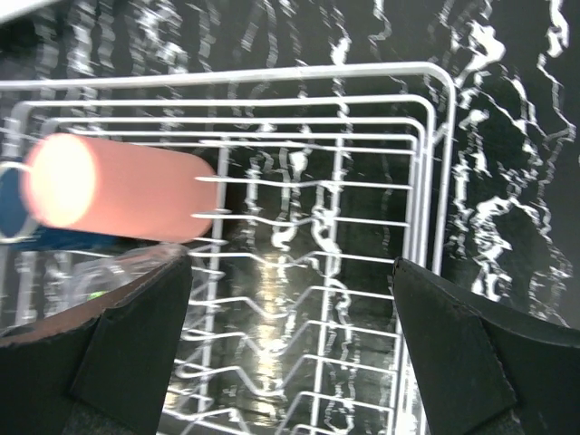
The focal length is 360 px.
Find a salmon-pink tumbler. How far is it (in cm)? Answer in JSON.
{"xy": [91, 185], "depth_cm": 21.5}
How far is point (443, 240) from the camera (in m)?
0.299
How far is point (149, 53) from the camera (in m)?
0.401
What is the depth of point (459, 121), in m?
0.303
